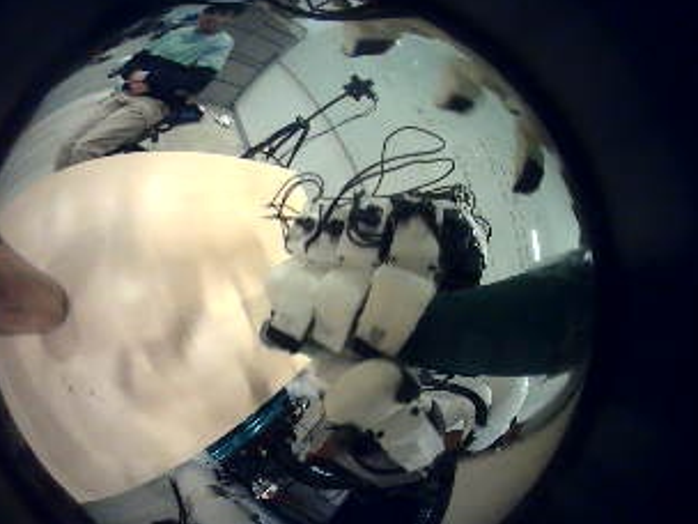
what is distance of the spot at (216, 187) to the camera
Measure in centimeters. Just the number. 38
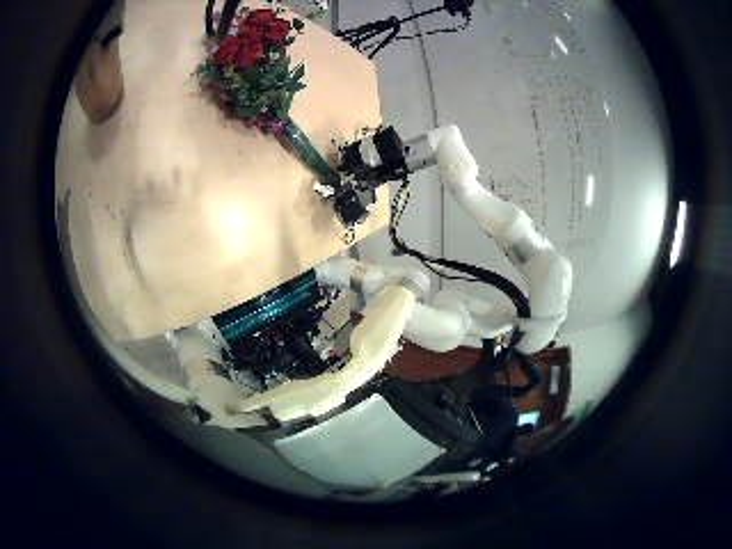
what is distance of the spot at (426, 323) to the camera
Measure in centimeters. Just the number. 24
